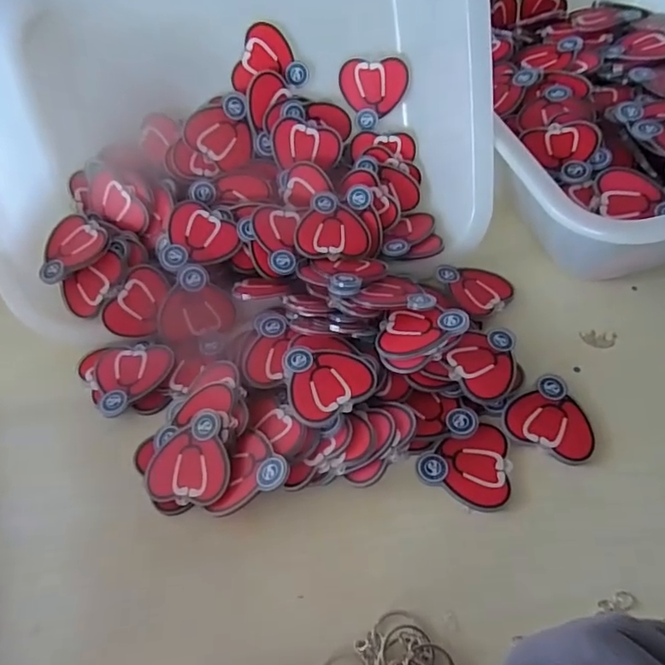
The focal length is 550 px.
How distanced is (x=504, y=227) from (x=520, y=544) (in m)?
0.233

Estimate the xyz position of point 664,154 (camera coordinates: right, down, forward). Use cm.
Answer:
(21.4, -11.5, 35.2)

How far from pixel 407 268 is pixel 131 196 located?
0.660 ft

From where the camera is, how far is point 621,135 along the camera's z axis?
378 mm

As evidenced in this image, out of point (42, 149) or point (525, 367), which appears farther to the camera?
point (42, 149)

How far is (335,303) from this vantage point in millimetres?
344

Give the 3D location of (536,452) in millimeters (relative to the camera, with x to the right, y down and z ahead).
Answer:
(115, 68, 308)

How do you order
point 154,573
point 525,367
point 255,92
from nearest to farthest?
point 154,573, point 525,367, point 255,92

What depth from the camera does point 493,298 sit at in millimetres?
374

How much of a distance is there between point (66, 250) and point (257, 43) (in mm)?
198

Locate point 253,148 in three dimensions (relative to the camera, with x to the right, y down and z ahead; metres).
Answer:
(-0.058, -0.134, 0.400)

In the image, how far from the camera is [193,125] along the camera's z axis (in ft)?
1.267

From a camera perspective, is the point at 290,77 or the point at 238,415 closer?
the point at 238,415

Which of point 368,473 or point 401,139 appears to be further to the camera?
point 401,139

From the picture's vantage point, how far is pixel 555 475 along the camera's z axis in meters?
0.302

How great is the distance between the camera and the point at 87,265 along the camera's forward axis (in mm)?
379

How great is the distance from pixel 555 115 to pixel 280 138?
199 mm

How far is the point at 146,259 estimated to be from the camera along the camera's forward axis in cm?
38.3

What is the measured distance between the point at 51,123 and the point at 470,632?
0.421m

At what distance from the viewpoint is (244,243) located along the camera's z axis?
0.379 m

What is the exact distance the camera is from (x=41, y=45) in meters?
0.372

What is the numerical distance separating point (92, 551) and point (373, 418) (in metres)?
0.170

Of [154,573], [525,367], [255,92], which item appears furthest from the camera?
[255,92]
